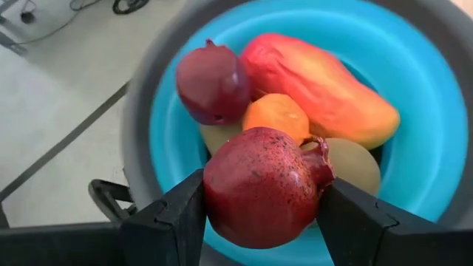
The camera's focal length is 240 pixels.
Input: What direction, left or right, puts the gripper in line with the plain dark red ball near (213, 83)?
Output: Left
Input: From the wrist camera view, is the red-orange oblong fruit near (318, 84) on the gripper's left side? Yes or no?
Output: No
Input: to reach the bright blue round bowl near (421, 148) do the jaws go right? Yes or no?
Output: Yes
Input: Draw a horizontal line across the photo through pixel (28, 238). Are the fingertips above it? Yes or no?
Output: Yes
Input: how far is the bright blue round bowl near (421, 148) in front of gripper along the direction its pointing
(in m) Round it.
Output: 0.03 meters
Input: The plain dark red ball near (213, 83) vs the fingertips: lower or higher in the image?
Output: Higher
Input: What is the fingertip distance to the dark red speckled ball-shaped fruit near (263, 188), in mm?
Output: 28 millimeters
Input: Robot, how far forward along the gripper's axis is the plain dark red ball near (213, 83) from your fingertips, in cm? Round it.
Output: 4 centimeters
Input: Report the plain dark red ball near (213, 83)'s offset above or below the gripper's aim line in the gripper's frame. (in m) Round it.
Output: Up 0.04 meters
